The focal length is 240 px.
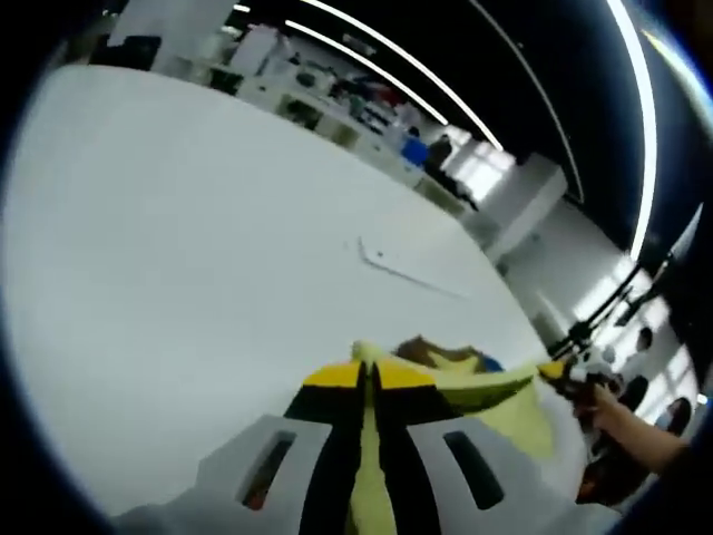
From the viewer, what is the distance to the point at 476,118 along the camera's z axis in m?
4.02

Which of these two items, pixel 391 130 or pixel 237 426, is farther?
pixel 391 130

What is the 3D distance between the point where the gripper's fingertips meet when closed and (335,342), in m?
0.07

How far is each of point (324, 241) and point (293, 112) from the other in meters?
4.47

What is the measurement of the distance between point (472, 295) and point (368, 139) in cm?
191.2

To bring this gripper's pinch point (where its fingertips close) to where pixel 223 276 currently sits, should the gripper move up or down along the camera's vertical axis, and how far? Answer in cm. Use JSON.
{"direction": "up", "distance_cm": 3.9}

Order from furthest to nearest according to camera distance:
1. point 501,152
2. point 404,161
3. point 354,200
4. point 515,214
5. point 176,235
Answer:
point 501,152 > point 515,214 > point 404,161 > point 354,200 > point 176,235

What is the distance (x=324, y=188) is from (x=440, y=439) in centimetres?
40.7

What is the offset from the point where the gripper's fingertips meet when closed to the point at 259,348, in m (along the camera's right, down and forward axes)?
(-0.070, 0.008, 0.017)

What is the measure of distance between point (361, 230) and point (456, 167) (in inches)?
219.89

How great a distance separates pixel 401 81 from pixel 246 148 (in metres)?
5.84

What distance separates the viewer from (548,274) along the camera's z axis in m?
3.43

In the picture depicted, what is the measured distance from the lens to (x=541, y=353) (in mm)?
534

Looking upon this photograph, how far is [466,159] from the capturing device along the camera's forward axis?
488.9 centimetres

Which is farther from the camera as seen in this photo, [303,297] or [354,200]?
[354,200]

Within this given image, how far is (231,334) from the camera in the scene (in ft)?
0.44

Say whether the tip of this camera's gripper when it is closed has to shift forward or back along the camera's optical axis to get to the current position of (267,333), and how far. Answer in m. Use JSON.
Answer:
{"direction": "forward", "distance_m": 0.030}

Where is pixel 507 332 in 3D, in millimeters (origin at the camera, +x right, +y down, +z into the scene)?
(322, 162, 454)

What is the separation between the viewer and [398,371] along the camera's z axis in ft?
0.33

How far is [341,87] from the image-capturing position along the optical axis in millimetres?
4437

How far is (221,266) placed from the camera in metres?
0.17

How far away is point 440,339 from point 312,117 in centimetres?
463.0

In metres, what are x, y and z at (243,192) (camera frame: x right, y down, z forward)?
(-0.150, -0.084, 0.252)

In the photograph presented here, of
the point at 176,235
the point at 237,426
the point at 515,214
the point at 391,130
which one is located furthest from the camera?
the point at 515,214

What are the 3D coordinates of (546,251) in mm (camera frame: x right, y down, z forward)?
(3446, -198, 3572)

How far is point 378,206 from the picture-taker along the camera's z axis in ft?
1.64

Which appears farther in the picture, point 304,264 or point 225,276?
point 304,264
